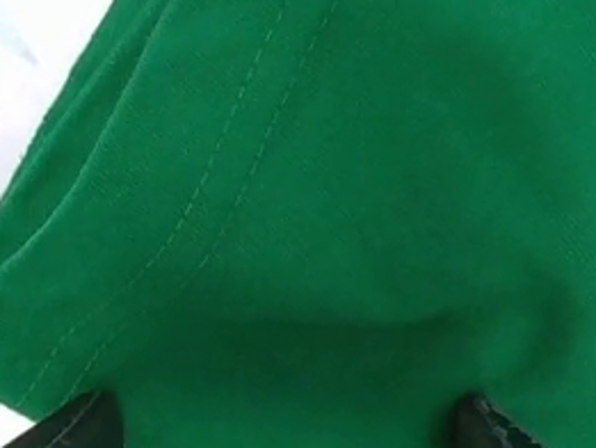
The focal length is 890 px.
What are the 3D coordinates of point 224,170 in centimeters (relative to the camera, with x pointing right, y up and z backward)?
(-1.1, 0.8, -13.9)

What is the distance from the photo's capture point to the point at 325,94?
0.443ft

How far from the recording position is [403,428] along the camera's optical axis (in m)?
0.15

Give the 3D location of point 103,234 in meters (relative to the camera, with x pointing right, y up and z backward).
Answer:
(-0.031, -0.002, -0.145)

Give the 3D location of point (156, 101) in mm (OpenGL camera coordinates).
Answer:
(-21, 18, -137)

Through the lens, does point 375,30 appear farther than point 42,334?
No

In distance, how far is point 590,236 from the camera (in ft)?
0.45

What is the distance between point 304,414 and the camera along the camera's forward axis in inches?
6.09

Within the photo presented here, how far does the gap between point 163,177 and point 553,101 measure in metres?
0.06

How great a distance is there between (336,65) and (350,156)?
1.4cm

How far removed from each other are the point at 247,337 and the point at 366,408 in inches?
0.95

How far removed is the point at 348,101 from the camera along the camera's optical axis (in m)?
0.14

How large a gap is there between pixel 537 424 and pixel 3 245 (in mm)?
95

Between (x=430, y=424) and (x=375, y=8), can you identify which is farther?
(x=430, y=424)

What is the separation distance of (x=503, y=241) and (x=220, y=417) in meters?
0.06

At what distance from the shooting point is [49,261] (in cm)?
14.8

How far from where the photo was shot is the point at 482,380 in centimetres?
14.9

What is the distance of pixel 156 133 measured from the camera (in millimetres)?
138

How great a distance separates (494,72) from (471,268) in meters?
0.03

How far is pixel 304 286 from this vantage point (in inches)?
5.64
